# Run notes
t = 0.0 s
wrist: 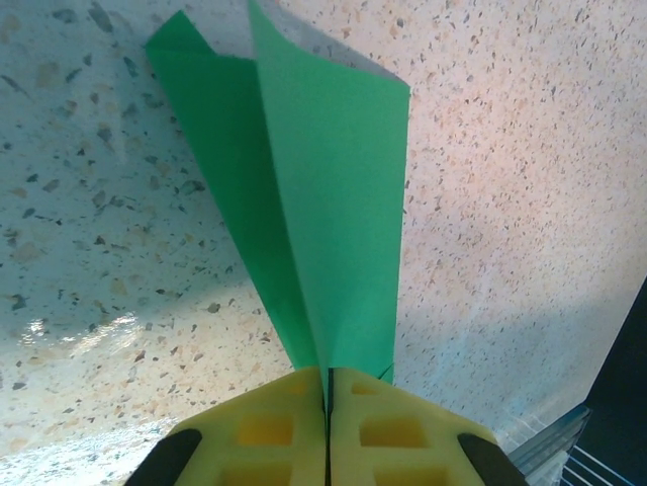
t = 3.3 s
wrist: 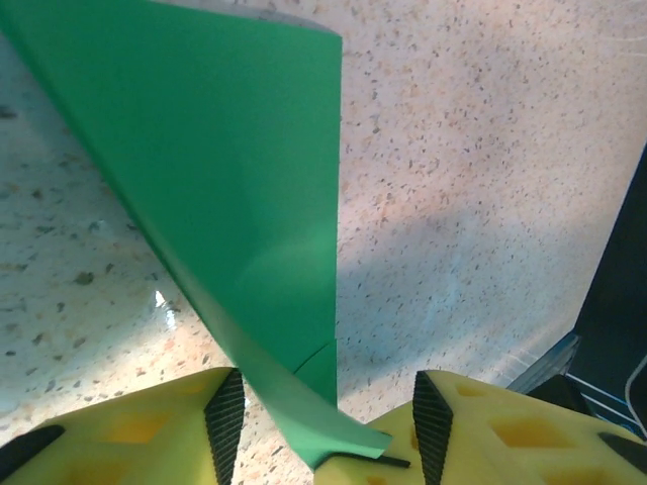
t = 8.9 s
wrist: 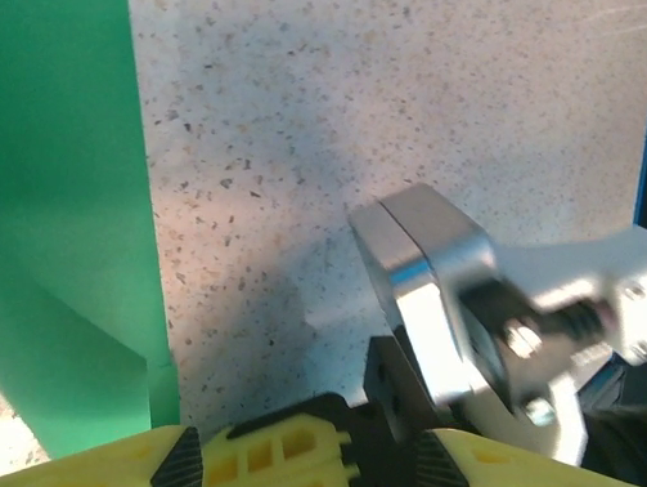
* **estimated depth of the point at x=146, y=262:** 14 cm
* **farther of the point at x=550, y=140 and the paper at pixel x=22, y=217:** The point at x=550, y=140
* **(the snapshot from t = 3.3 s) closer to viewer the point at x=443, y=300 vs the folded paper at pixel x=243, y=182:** The folded paper at pixel x=243, y=182
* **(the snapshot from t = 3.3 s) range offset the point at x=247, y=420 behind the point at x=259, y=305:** 2 cm
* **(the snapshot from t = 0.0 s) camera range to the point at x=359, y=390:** 8 cm
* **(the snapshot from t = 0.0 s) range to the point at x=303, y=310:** 13 cm
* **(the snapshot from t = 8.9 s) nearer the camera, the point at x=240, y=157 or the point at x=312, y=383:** The point at x=240, y=157
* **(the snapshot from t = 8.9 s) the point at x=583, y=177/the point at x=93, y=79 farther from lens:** The point at x=583, y=177
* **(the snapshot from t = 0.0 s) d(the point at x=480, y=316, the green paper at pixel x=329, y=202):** 15 cm
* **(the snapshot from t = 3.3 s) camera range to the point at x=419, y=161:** 16 cm
